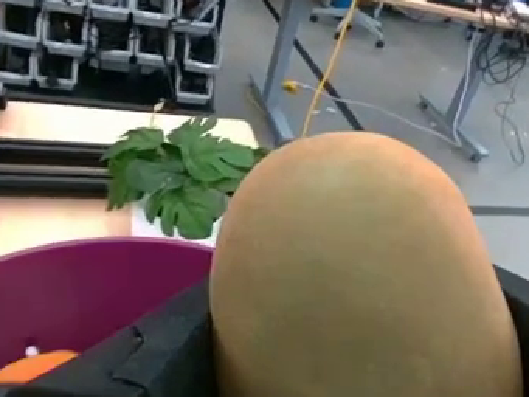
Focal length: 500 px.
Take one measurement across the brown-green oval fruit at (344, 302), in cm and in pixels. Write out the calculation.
True size ≈ 4.7 cm
Edge pixels: (211, 302), (504, 302)
Size in pixels = 504 - 211 = 293 px
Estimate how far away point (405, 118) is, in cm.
311.9
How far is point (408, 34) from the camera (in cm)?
469.4
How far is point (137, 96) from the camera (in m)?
2.100
